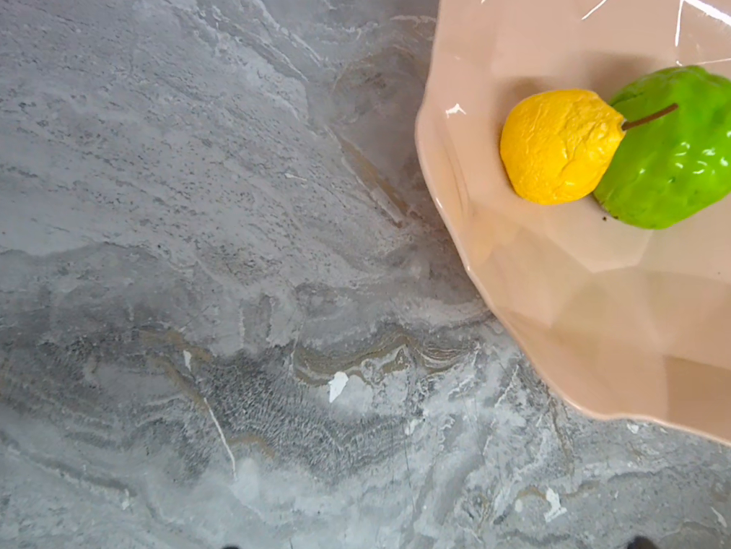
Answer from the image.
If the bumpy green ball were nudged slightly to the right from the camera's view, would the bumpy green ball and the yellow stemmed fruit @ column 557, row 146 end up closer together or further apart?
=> Further apart
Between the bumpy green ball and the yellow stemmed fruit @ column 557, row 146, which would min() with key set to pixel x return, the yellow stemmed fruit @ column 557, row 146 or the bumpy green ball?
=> The yellow stemmed fruit
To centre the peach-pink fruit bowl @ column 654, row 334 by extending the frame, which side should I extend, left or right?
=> Right
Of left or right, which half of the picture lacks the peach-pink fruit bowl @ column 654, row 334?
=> Left
